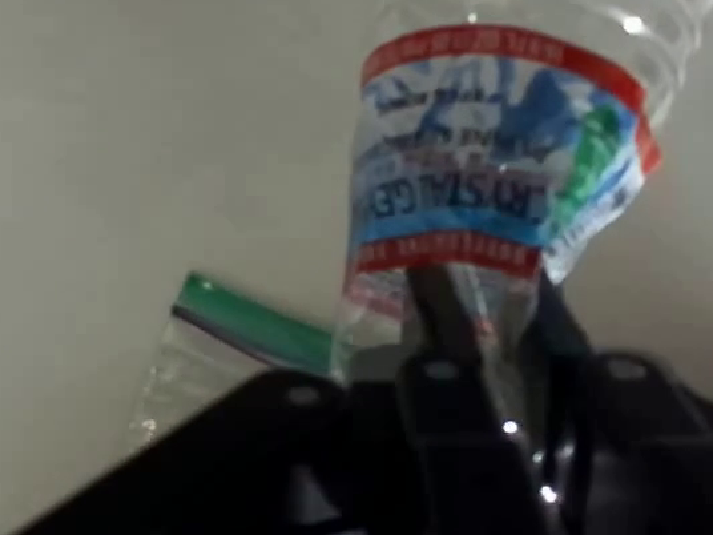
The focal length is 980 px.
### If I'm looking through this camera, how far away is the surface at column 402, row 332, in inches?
Around 6.1 inches.

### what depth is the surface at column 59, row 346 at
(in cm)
Around 30.3 centimetres.

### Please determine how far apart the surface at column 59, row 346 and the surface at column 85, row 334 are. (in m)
Around 0.009 metres.

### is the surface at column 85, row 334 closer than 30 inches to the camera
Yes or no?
Yes.

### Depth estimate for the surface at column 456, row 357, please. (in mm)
Around 133 millimetres.

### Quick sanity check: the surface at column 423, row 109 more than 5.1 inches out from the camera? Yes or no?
Yes.

